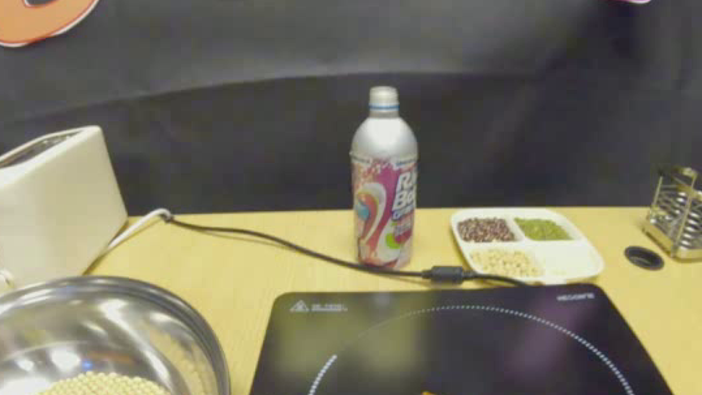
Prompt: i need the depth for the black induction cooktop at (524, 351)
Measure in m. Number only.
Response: 0.244

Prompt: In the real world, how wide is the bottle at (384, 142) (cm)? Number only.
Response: 6.2

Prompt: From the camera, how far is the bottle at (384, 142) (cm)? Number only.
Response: 37.1

